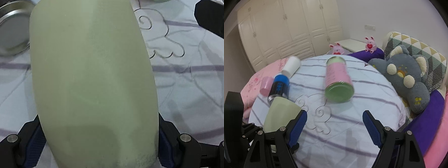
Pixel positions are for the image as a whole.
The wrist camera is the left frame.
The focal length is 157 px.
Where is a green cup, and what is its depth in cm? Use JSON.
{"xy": [93, 82], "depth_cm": 6.5}
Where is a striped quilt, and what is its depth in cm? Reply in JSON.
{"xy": [189, 89], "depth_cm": 12.9}
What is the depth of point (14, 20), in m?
0.114
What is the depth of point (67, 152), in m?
0.063
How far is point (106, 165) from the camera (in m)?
0.060
